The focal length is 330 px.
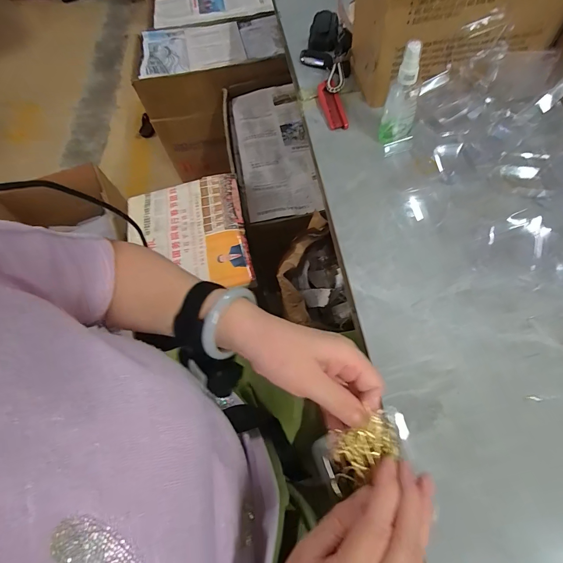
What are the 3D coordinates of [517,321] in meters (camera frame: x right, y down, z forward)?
(0.252, 0.041, 0.339)

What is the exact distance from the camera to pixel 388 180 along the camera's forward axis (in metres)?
0.442

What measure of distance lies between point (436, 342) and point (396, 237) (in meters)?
0.134

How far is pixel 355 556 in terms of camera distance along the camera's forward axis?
0.219 metres

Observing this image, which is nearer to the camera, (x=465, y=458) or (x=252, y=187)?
(x=465, y=458)

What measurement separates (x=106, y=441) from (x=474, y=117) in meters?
0.560

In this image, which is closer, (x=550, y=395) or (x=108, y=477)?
(x=108, y=477)

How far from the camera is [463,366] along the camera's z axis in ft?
1.073

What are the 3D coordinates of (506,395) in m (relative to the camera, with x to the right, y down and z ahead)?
(0.219, 0.108, 0.314)

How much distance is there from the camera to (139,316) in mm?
339

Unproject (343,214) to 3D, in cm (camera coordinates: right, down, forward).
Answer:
(8.3, -9.0, 42.2)

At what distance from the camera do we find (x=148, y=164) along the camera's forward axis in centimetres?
182.6

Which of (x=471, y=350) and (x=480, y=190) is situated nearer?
(x=471, y=350)

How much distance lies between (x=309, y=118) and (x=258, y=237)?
1.317 feet

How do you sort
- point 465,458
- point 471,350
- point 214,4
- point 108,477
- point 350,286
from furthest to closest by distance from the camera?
point 214,4
point 350,286
point 471,350
point 465,458
point 108,477

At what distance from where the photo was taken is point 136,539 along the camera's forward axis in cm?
20.6

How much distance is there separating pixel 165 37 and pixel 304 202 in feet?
3.033

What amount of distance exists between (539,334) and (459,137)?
0.287 m

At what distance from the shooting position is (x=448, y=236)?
386 mm

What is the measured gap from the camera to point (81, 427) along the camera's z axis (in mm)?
202

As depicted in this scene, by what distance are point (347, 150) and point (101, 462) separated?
1.472 ft

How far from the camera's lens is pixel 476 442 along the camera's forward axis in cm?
30.1

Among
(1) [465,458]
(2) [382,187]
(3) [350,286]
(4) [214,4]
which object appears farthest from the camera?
(4) [214,4]
